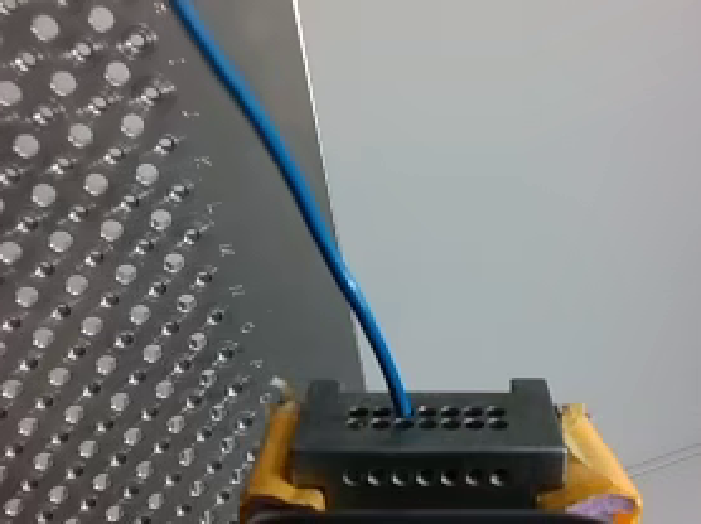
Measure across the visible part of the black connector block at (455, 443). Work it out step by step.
Real size ≈ 4.0 cm
Endpoints: (291, 443), (563, 443)
Size in pixels = 563 − 291 = 272 px
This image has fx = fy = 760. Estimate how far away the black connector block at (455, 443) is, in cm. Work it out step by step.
Distance from the camera = focal length × real size ÷ size in pixels = 760 × 4.0 ÷ 272 = 11.2 cm
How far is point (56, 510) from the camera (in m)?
0.363
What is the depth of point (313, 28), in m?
0.886
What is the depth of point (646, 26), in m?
1.062
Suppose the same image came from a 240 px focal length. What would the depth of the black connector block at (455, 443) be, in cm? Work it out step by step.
Distance from the camera = focal length × real size ÷ size in pixels = 240 × 4.0 ÷ 272 = 3.5 cm
